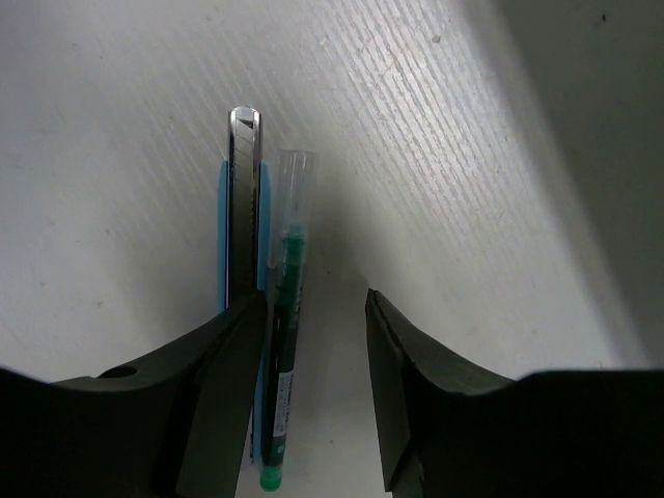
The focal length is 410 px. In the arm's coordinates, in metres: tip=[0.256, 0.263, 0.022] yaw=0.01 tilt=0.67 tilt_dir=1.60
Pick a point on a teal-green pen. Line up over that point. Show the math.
Teal-green pen: pixel (279, 353)
Where the gripper would land: (316, 294)
Error right in the picture ≈ -0.013 m
Error up in the picture ≈ -0.023 m
Picture right, in the arm's axes = (cos(yaw), sin(yaw)) = (cos(0.01), sin(0.01)) = (1.000, 0.010)
Picture up, in the arm's axes = (-sin(yaw), cos(yaw)) = (-0.010, 1.000)
Move = error right × picture right + error up × picture up = -0.013 × (1.000, 0.010) + (-0.023) × (-0.010, 1.000) = (-0.013, -0.023) m
Target = tip + move = (0.256, 0.263) + (-0.013, -0.023) = (0.243, 0.240) m
Length of the move = √((-0.013)² + (-0.023)²) = 0.026 m
Lined up before the move (within 0.02 m)? 0.026 ≥ 0.02, so no
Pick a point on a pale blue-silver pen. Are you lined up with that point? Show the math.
Pale blue-silver pen: pixel (241, 206)
Where the gripper would land: (316, 294)
Error right in the picture ≈ -0.027 m
Error up in the picture ≈ 0.033 m
Picture right, in the arm's axes = (cos(yaw), sin(yaw)) = (cos(0.01), sin(0.01)) = (1.000, 0.010)
Picture up, in the arm's axes = (-sin(yaw), cos(yaw)) = (-0.010, 1.000)
Move = error right × picture right + error up × picture up = -0.027 × (1.000, 0.010) + 0.033 × (-0.010, 1.000) = (-0.027, 0.033) m
Target = tip + move = (0.256, 0.263) + (-0.027, 0.033) = (0.229, 0.296) m
Length of the move = √((-0.027)² + 0.033²) = 0.043 m
Lined up (within 0.02 m)? 0.043 ≥ 0.02, so no
